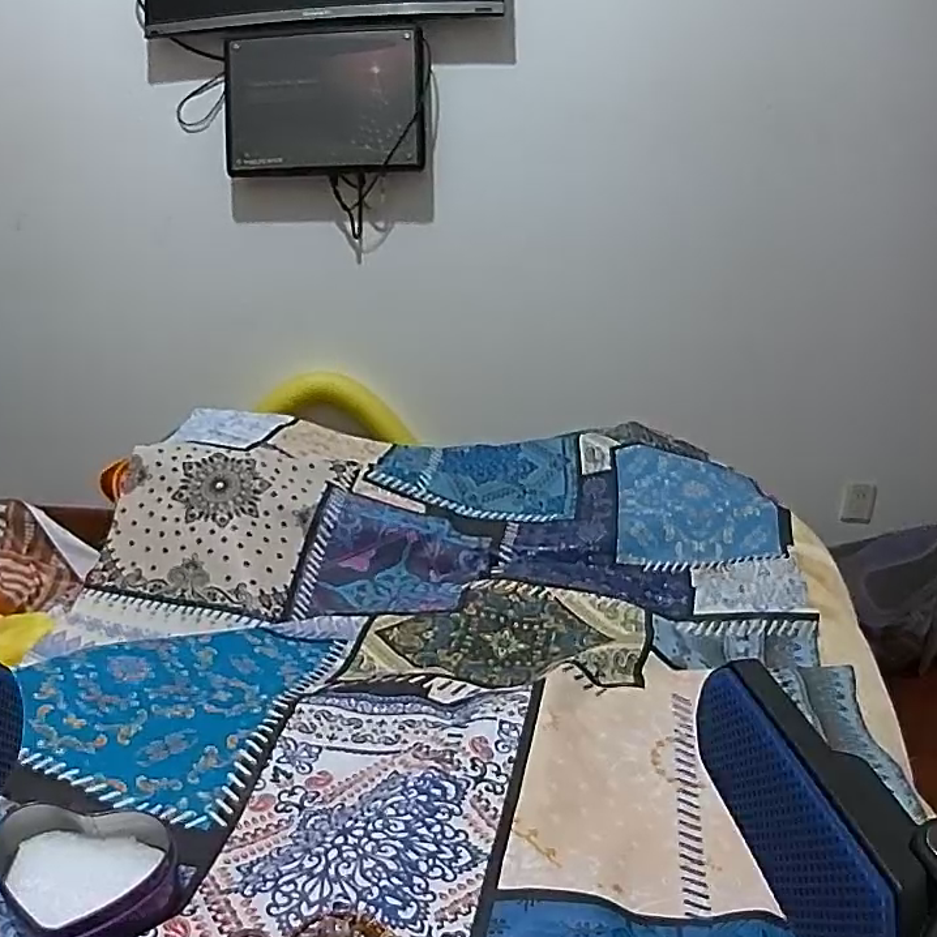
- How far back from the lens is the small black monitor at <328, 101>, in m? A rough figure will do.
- about 1.47 m
